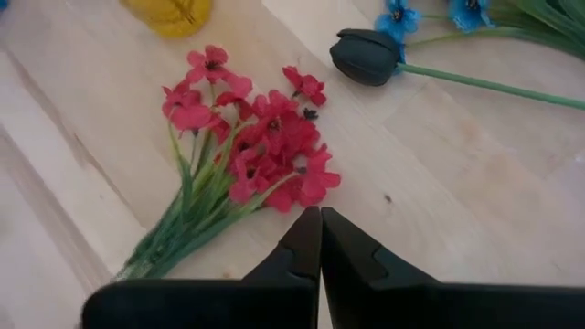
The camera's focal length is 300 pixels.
open gripper how much for the black tulip at (364, 51) (millimetres)? A rough figure will do. Just the number. 41
I'm trying to figure out if the black tulip at (364, 51) or the yellow vase at (175, 17) is closer to the camera. Which? black tulip
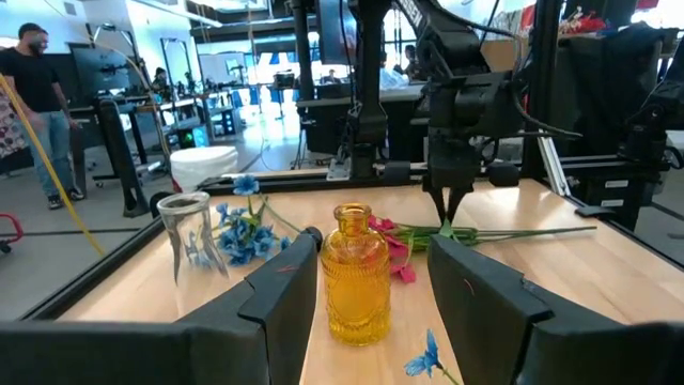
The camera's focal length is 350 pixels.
open gripper how much for the yellow-amber vase at (355, 252) (millimetres)? A rough figure will do. Just the number. 61
